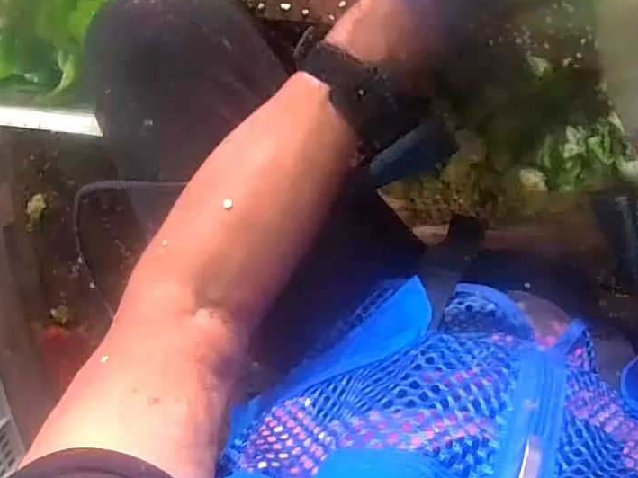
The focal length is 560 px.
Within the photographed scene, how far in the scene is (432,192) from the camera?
0.651 metres

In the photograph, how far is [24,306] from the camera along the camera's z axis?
0.789 m

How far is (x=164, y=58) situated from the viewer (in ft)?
0.993

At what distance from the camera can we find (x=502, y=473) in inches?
7.62

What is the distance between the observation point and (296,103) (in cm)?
29.4

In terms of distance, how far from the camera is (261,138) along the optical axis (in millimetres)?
295

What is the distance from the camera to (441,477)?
184mm

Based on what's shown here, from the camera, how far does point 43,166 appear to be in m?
0.799
